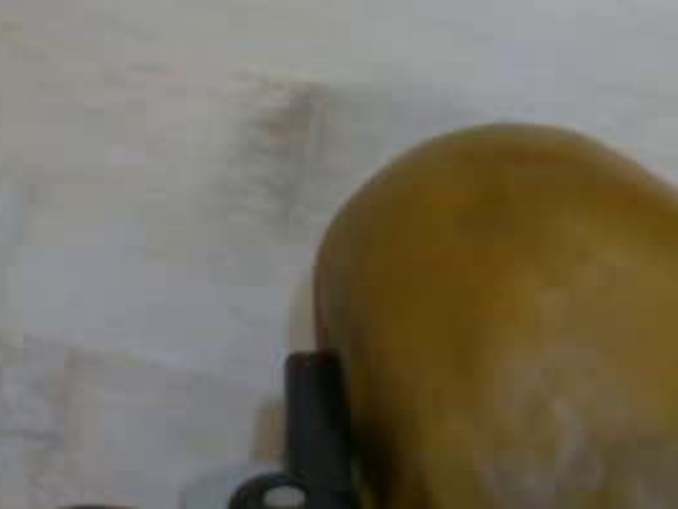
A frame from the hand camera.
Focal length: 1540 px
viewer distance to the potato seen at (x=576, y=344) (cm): 16.0
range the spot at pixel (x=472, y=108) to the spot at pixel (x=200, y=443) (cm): 6.6
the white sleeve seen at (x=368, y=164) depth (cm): White sleeve not visible
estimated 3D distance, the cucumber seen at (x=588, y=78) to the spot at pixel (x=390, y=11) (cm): Cucumber not found
